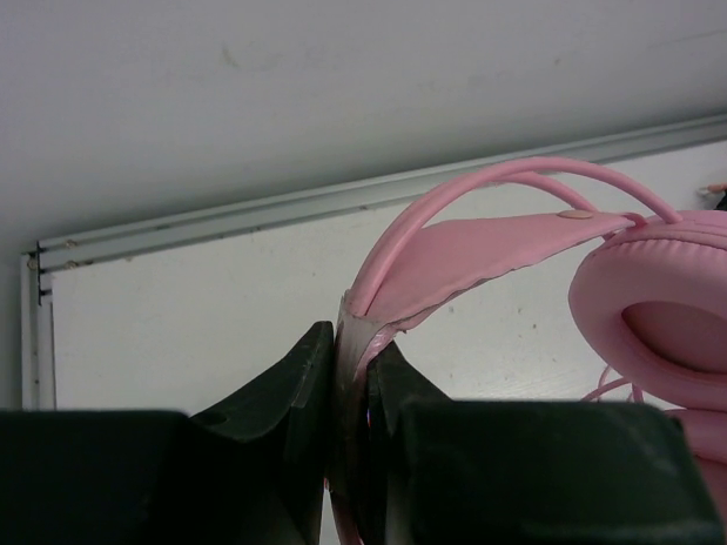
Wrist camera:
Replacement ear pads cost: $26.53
So which is further, the point at (126, 123) or the point at (489, 300)?
Answer:
the point at (489, 300)
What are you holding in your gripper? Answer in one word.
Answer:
Headphones
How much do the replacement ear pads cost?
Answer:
$26.53
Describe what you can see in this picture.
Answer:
Dark gripper fingers are gripping the band of a pair of pink headphones above a white surface with a pale raised rail along its edges.
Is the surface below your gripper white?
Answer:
Yes, it is white.
Estimate the true distance between the pink headband located at (482, 247) and the point at (489, 300).
Answer:
about 476 mm
How far is the pink headband located at (482, 247) from me, looking through this camera?
Answer:
about 132 mm
